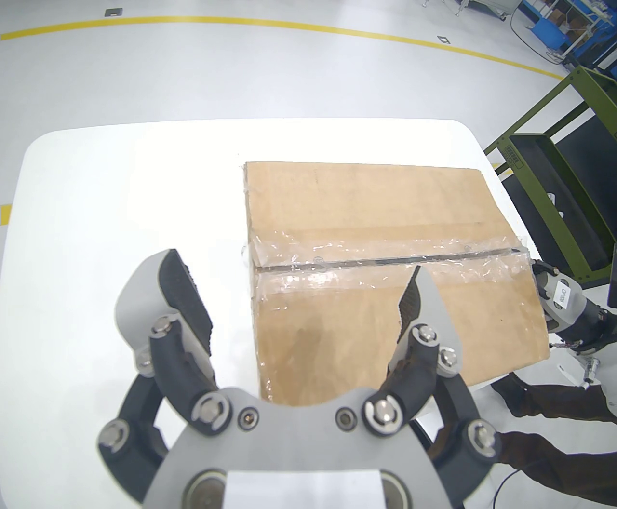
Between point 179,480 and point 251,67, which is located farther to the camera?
point 251,67

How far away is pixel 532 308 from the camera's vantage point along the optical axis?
9.34 inches

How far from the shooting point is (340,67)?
1.597 meters

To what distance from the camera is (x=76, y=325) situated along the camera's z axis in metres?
0.292

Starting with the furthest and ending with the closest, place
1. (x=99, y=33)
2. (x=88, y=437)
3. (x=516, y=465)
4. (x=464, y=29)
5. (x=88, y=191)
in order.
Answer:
(x=464, y=29), (x=99, y=33), (x=516, y=465), (x=88, y=191), (x=88, y=437)

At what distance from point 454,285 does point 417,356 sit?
0.181 m

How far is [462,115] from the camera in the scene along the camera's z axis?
1713 millimetres

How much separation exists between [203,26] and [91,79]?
850 mm

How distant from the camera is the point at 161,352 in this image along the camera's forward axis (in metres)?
0.073

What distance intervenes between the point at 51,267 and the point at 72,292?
0.170 ft

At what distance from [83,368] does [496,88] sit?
3302 mm

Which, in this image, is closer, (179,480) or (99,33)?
(179,480)

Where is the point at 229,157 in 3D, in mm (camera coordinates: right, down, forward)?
(-133, -186, 427)

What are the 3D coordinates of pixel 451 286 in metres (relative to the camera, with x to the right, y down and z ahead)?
(0.147, 0.029, 0.219)

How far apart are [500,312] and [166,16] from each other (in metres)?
2.408

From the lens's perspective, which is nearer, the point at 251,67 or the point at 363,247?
the point at 363,247

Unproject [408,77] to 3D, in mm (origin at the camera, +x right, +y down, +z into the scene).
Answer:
(855, -1415, 1735)

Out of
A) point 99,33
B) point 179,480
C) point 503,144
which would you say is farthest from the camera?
point 99,33

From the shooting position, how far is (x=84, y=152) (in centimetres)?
37.6

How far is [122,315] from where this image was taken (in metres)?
0.081

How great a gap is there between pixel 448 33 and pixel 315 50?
181.1cm

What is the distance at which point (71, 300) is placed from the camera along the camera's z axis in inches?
11.84

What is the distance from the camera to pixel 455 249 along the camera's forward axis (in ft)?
0.759
